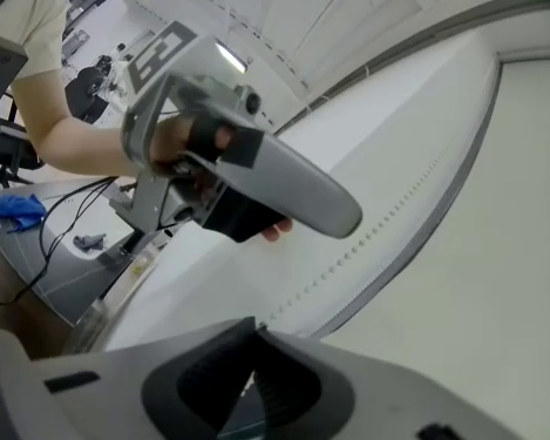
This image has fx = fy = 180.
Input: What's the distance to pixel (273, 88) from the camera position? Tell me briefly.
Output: It's roughly 2546 mm from the lens.
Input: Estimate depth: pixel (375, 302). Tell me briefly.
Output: Its depth is about 220 mm.
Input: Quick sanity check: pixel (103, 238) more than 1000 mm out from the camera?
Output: No.
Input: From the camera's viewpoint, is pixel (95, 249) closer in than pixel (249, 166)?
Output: No.
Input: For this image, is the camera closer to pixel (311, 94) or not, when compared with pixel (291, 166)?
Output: No.
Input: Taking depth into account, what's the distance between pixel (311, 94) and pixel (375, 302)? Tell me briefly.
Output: They're about 2194 mm apart.
